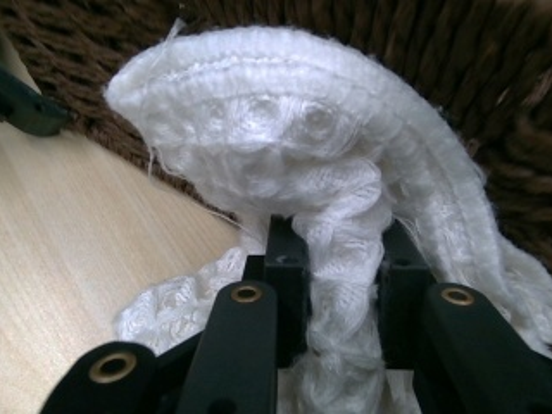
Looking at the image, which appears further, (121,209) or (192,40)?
(121,209)

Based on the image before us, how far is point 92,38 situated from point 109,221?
74 millimetres

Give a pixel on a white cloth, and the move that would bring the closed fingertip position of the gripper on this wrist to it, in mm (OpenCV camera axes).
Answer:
(307, 163), offset (-7, -16, -31)

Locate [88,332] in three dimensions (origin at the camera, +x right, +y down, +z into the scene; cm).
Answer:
(-6.9, 4.6, 14.1)

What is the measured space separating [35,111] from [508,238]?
0.183m

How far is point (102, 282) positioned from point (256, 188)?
0.098 m

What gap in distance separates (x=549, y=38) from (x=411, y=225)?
46mm

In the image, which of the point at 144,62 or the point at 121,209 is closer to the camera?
the point at 144,62

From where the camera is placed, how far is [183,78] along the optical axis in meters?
0.077

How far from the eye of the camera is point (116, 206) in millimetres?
169

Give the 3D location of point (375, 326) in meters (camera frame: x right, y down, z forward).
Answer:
(0.021, 0.025, 0.079)

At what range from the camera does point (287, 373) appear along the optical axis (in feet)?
0.263

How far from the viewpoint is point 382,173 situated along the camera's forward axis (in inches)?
3.28

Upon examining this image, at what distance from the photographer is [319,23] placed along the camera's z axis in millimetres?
69

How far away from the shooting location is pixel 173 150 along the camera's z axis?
0.282 ft

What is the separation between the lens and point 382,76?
0.229 feet

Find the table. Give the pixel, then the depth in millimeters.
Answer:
(23,259), 154 millimeters

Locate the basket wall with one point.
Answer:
(532, 130)

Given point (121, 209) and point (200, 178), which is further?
point (121, 209)

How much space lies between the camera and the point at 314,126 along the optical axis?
2.94 inches
